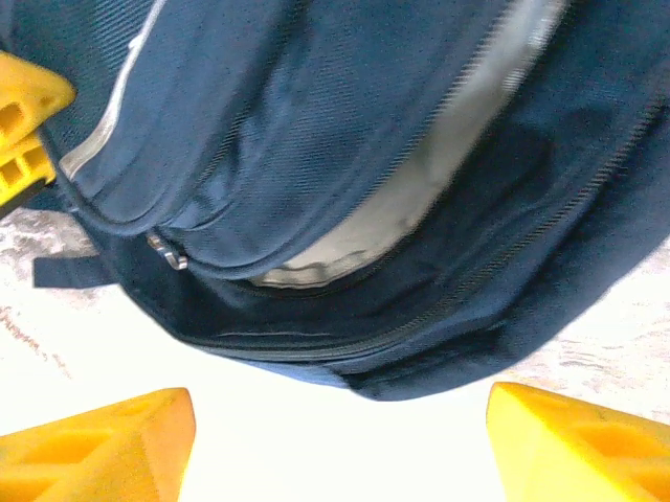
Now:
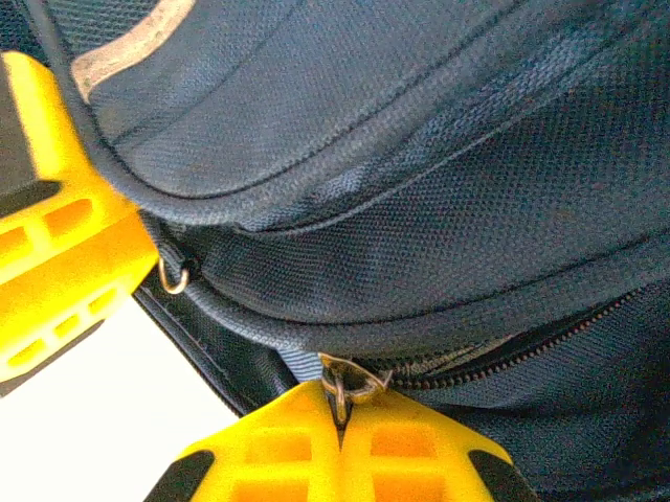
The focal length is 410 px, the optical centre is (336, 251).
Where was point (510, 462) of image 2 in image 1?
on the gripper
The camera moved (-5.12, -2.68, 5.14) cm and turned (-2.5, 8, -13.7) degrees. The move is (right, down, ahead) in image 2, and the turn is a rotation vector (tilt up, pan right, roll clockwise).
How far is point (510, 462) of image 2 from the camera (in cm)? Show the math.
In image 1: it moves with the camera, so can't triangulate
Depth ~ 6.0 cm
